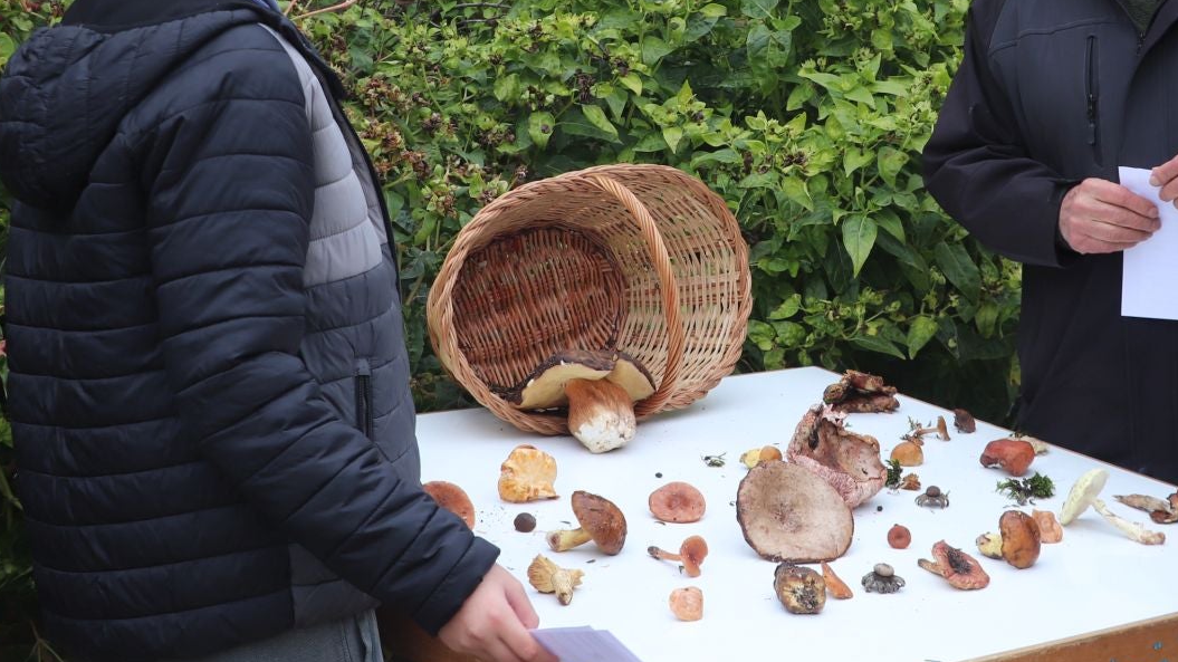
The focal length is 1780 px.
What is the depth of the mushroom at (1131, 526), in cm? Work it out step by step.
Edges: (1092, 504), (1163, 544)
Actual size ≈ 10.0 cm
Size in the image = √((1163 - 1092)² + (544 - 504)²) = 81 px
Distance = focal length · actual size / size in the image = 1780 · 10.0 / 81 = 219.8 cm
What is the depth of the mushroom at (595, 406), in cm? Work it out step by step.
Edges: (530, 375), (632, 436)
Actual size ≈ 16.4 cm
Size in the image = √((632 - 530)² + (436 - 375)²) = 119 px
Distance = focal length · actual size / size in the image = 1780 · 16.4 / 119 = 245.3 cm
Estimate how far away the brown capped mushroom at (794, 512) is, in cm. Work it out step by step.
Edges: (736, 512), (851, 512)
Actual size ≈ 13.4 cm
Size in the image = 851 - 736 = 115 px
Distance = focal length · actual size / size in the image = 1780 · 13.4 / 115 = 207.4 cm
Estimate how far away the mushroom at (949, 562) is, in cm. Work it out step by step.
Edges: (931, 550), (987, 586)
Actual size ≈ 7.5 cm
Size in the image = √((987 - 931)² + (586 - 550)²) = 67 px
Distance = focal length · actual size / size in the image = 1780 · 7.5 / 67 = 199.3 cm
